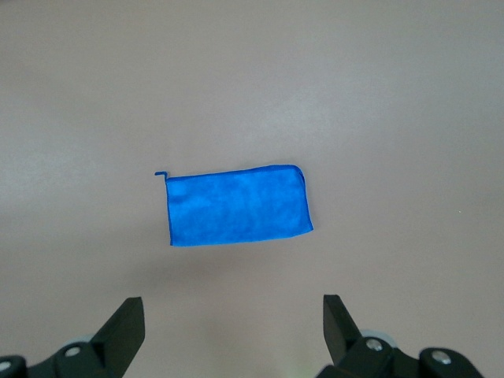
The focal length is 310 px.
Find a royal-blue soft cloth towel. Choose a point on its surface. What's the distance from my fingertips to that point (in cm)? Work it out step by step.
Where the fingertips would meet: pixel (233, 301), depth: about 16.4 cm
Royal-blue soft cloth towel: pixel (256, 204), depth: about 63.3 cm
Forward = object depth - fingertip depth = 63.3 - 16.4 = 46.9 cm
Right of the fingertips: about 1.6 cm
Down from the fingertips: about -3.1 cm
Total distance = sqrt(forward^2 + right^2 + down^2) = sqrt(46.9^2 + 1.6^2 + (-3.1)^2) = 47.0 cm
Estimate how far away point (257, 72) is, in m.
0.61
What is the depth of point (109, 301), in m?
0.67
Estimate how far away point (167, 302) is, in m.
0.66
